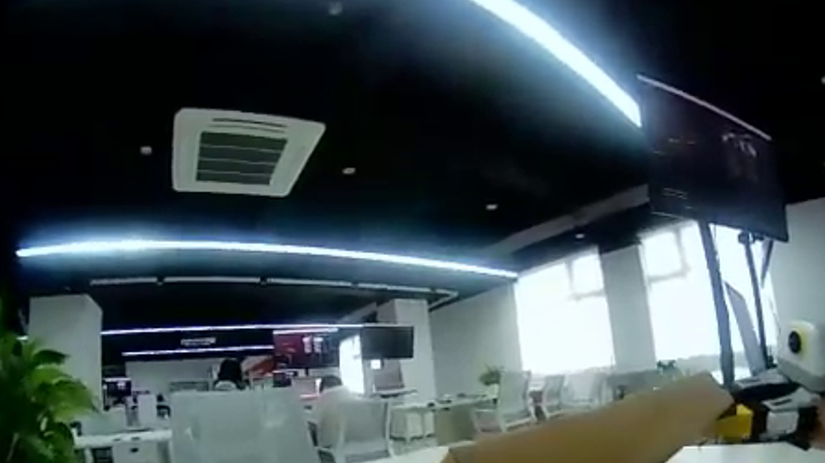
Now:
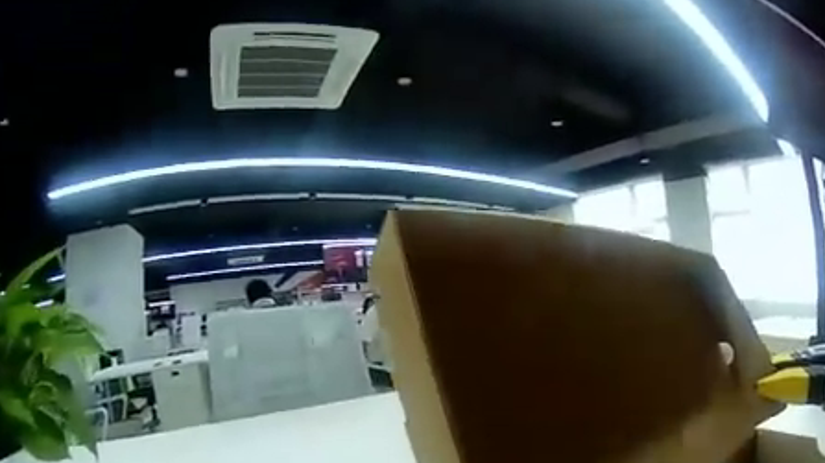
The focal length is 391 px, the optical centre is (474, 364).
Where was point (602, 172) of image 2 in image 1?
[539, 250]
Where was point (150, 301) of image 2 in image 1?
[106, 376]
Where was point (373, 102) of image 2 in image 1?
[320, 191]
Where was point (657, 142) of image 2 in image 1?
[590, 217]
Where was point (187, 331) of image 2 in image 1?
[143, 409]
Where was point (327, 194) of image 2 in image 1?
[277, 279]
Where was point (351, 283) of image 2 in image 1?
[300, 368]
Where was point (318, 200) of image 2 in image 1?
[268, 285]
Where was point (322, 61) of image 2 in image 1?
[273, 150]
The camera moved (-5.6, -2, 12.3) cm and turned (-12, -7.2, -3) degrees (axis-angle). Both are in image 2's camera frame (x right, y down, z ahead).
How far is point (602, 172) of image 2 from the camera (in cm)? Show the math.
Same point in image 1: (539, 250)
Lens distortion: too large to triangulate
Depth by eye ~ 446.1 cm
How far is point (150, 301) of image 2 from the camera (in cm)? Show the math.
Same point in image 1: (106, 376)
Lens distortion: too large to triangulate
Depth by eye ~ 434.0 cm
